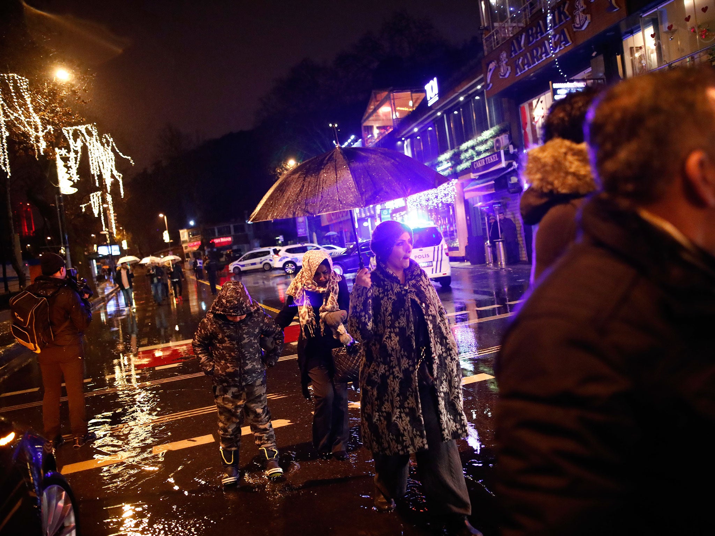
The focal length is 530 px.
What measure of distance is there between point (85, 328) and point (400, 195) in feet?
13.0

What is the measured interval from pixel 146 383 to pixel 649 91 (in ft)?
28.8

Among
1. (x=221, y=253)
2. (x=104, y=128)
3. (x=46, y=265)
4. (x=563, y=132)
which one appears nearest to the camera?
(x=563, y=132)

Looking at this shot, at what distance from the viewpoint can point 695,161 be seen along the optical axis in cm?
106

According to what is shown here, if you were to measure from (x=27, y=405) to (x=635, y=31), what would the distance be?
16629 millimetres

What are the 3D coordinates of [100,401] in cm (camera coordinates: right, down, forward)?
(-377, 195, 777)

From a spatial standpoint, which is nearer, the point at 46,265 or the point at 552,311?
the point at 552,311

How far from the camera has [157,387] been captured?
323 inches

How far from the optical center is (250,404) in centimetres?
451

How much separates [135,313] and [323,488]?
1808cm

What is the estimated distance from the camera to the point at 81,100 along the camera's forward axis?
60.5 feet

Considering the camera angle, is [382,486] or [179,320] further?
[179,320]

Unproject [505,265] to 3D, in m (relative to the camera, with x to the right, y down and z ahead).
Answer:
(5.79, -0.10, 20.81)

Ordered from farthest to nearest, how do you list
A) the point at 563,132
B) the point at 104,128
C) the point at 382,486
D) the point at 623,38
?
the point at 104,128 → the point at 623,38 → the point at 382,486 → the point at 563,132

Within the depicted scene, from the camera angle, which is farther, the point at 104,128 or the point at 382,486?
the point at 104,128

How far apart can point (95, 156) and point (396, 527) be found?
27.1 m

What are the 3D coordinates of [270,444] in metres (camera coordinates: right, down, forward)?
(-0.75, 1.51, 4.54)

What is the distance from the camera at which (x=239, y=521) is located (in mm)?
3799

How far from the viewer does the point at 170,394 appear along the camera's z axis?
25.3 feet

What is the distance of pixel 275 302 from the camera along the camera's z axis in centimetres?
1827

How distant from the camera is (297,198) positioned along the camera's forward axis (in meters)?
5.00

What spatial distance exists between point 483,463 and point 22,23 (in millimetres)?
18447

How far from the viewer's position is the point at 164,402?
732cm
